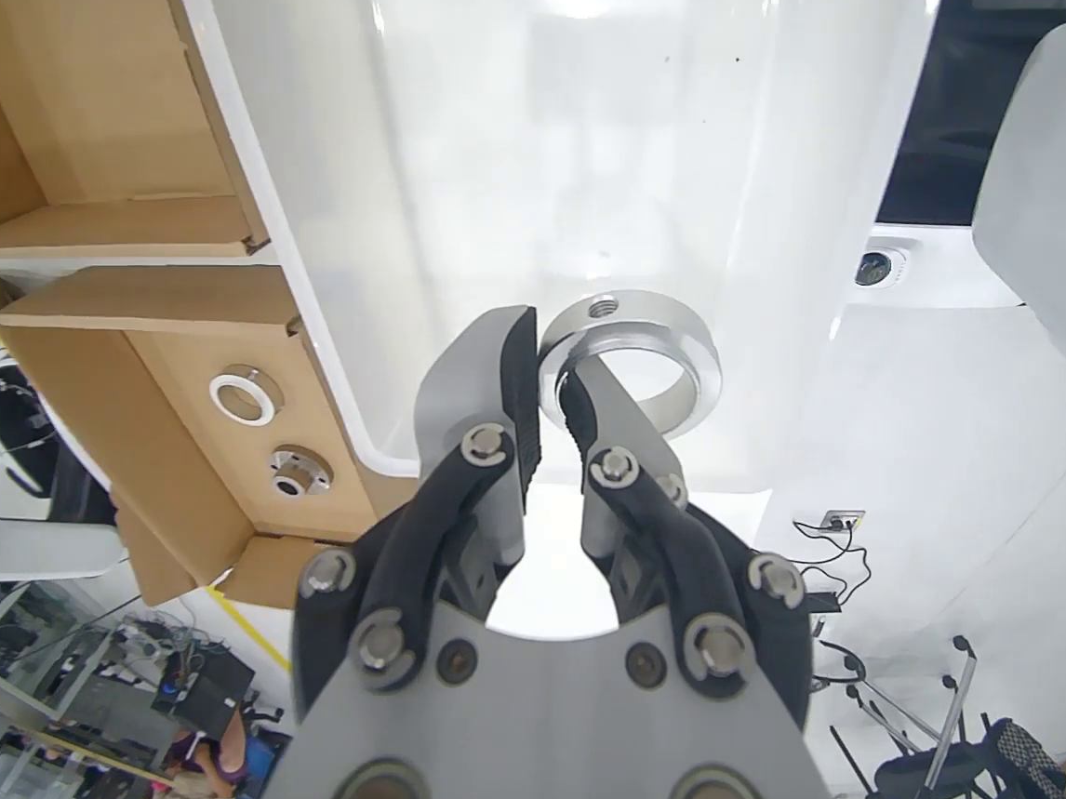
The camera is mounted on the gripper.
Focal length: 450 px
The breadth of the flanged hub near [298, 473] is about 45 mm.
